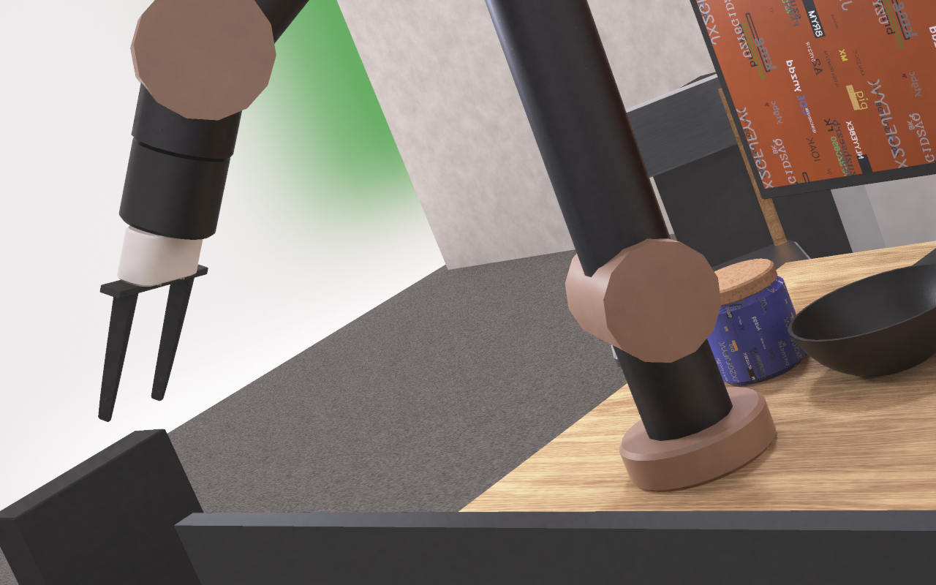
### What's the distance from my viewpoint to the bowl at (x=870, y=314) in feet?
4.8 ft.

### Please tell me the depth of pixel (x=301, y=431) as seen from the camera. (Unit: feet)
17.8 ft.

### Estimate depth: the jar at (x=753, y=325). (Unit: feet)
4.8 ft.

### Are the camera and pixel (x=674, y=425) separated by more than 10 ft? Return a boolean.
False

